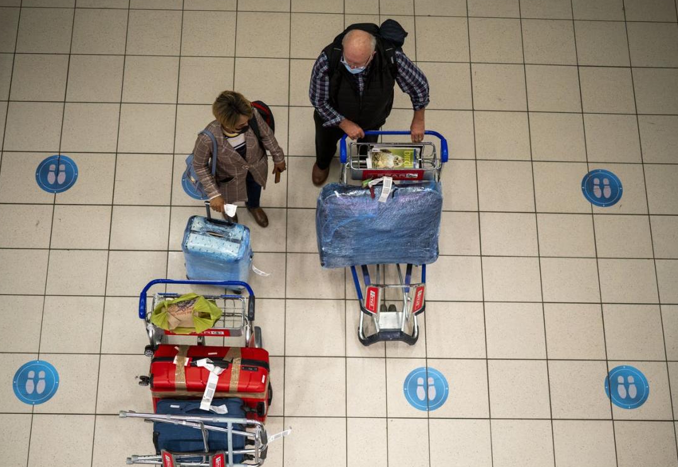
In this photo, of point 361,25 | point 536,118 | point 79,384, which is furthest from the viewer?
point 536,118

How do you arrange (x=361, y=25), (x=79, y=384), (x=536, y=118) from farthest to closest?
(x=536, y=118)
(x=79, y=384)
(x=361, y=25)

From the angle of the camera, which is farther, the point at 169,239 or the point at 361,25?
the point at 169,239

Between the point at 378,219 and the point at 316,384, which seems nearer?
the point at 378,219

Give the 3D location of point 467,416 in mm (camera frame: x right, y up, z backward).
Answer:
(943, -1350, -4205)

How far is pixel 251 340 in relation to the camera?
12.6ft

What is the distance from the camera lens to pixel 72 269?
14.3 feet

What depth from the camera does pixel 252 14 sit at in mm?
5135

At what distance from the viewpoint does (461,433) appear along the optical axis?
4.17m

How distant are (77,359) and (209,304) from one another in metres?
1.45

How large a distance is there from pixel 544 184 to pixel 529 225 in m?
0.40

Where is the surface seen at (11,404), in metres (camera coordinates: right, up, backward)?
(-2.38, -1.24, -4.06)

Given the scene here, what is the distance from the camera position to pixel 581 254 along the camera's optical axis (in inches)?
182

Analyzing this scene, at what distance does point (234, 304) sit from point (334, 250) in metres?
0.91

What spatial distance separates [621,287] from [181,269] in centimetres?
347

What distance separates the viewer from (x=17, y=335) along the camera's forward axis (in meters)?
4.20

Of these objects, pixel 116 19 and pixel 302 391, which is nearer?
pixel 302 391

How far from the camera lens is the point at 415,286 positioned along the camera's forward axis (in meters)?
4.02

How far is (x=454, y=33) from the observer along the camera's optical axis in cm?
521

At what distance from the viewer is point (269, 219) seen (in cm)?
458

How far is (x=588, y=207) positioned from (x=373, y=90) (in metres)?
2.26

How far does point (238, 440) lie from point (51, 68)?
142 inches

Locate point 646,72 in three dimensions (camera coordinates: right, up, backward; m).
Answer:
(2.73, 1.43, -5.17)
